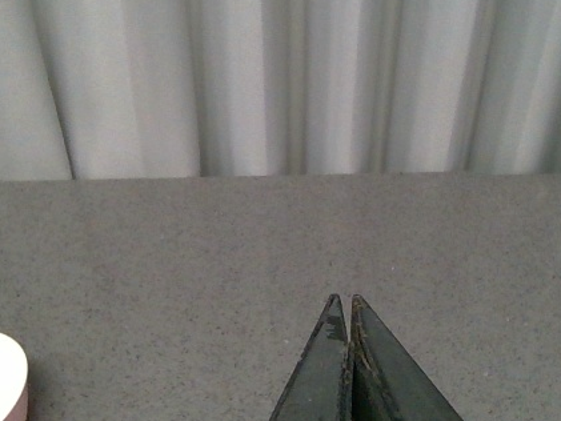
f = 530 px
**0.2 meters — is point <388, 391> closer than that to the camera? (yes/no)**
Yes

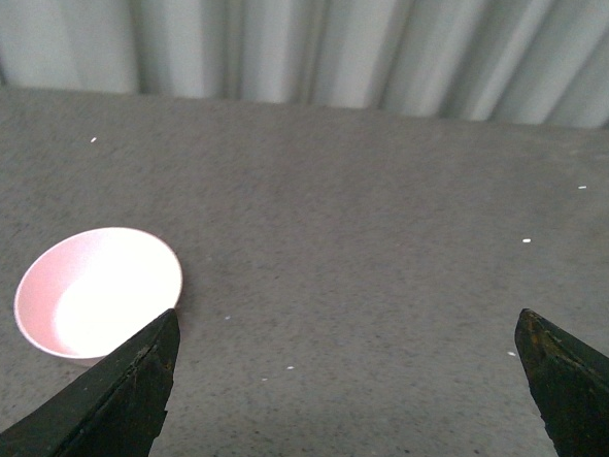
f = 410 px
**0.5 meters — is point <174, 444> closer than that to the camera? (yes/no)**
Yes

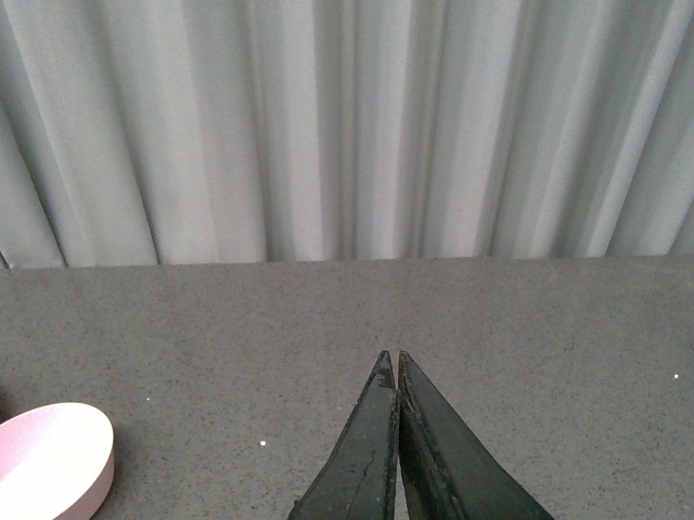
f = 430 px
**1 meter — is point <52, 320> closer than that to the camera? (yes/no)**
Yes

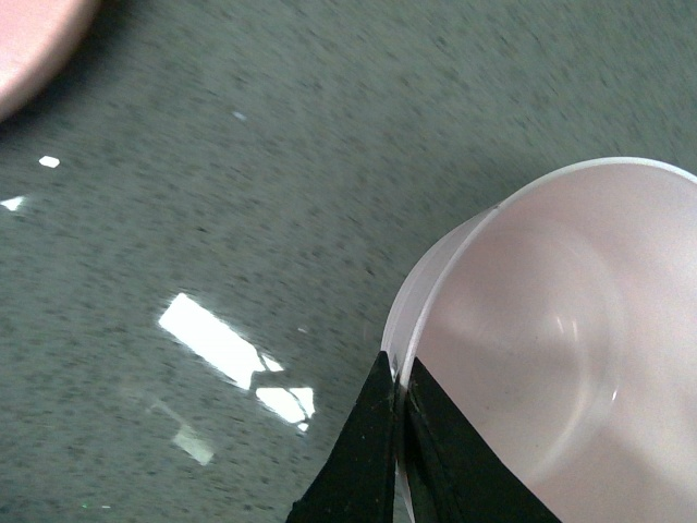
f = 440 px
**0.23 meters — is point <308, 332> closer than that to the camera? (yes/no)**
Yes

